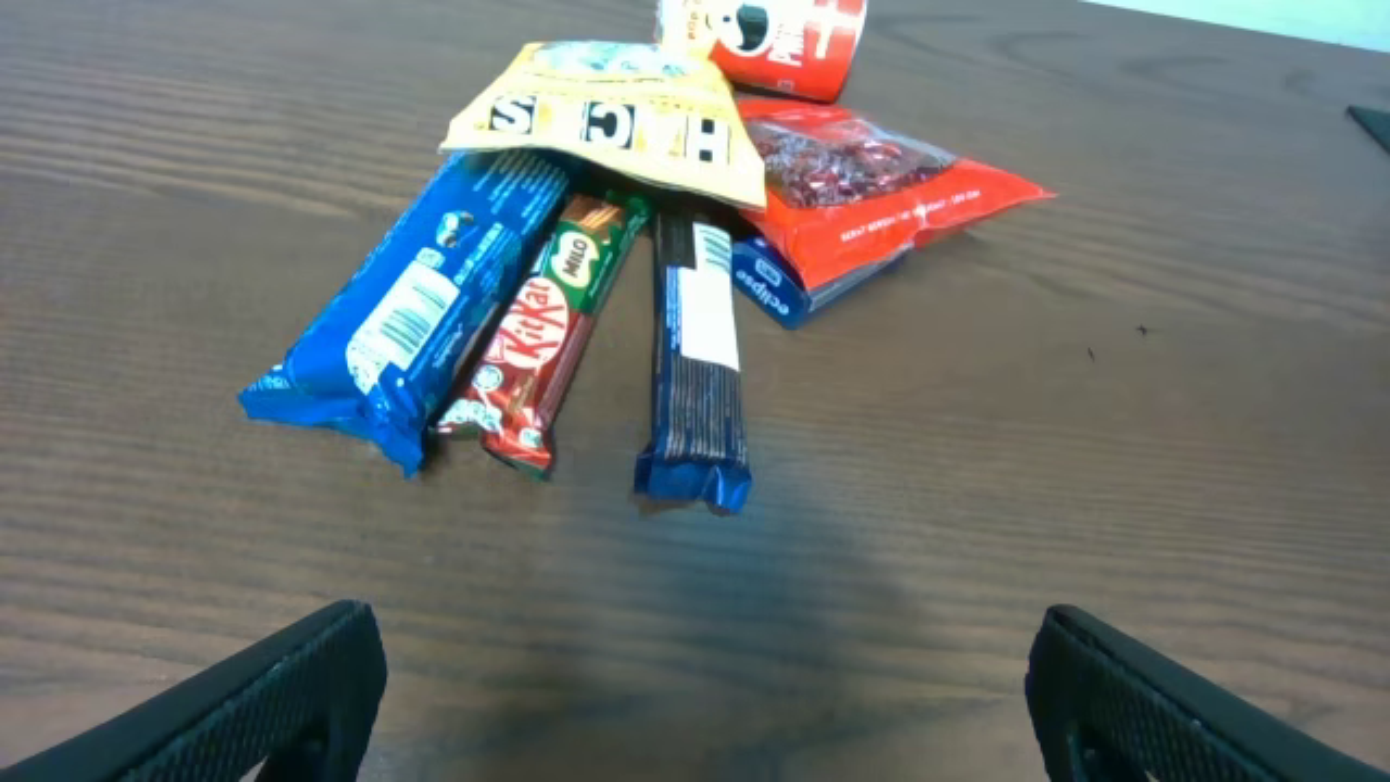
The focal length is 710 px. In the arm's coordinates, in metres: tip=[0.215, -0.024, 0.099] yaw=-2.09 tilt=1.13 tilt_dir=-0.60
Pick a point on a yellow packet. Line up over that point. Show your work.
Yellow packet: at (620, 109)
Spot straight below the gripper: below the picture
Gap right in the picture: about -0.023 m
Gap up in the picture: about 0.211 m
Picture right, in the arm's axes = (cos(yaw), sin(yaw)) = (cos(-2.09), sin(-2.09)) = (-0.496, -0.868)
Picture up, in the arm's axes = (-sin(yaw), cos(yaw)) = (0.868, -0.496)
Move = gap right * picture right + gap up * picture up = -0.023 * (-0.496, -0.868) + 0.211 * (0.868, -0.496) = (0.195, -0.085) m
New position = tip + move = (0.215, -0.024) + (0.195, -0.085) = (0.410, -0.109) m
Distance to move = sqrt(0.195^2 + (-0.085)^2) = 0.213 m
Already lined up (within 0.02 m)? 0.213 >= 0.02, so no
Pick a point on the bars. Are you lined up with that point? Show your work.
Bars: at (544, 326)
Spot straight below the gripper: below the picture
Gap right in the picture: about -0.040 m
Gap up in the picture: about 0.132 m
Picture right, in the arm's axes = (cos(yaw), sin(yaw)) = (cos(-2.09), sin(-2.09)) = (-0.496, -0.868)
Picture up, in the arm's axes = (-sin(yaw), cos(yaw)) = (0.868, -0.496)
Move = gap right * picture right + gap up * picture up = -0.040 * (-0.496, -0.868) + 0.132 * (0.868, -0.496) = (0.134, -0.031) m
New position = tip + move = (0.215, -0.024) + (0.134, -0.031) = (0.349, -0.055) m
Distance to move = sqrt(0.134^2 + (-0.031)^2) = 0.138 m
Lined up (within 0.02 m)? 0.138 >= 0.02, so no
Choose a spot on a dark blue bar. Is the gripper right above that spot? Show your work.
Dark blue bar: at (700, 357)
Spot straight below the gripper: below the picture
Gap right in the picture: about 0.014 m
Gap up in the picture: about 0.128 m
Picture right, in the arm's axes = (cos(yaw), sin(yaw)) = (cos(-2.09), sin(-2.09)) = (-0.496, -0.868)
Picture up, in the arm's axes = (-sin(yaw), cos(yaw)) = (0.868, -0.496)
Move = gap right * picture right + gap up * picture up = 0.014 * (-0.496, -0.868) + 0.128 * (0.868, -0.496) = (0.104, -0.076) m
New position = tip + move = (0.215, -0.024) + (0.104, -0.076) = (0.319, -0.100) m
Distance to move = sqrt(0.104^2 + (-0.076)^2) = 0.129 m
Lined up (within 0.02 m)? 0.129 >= 0.02, so no
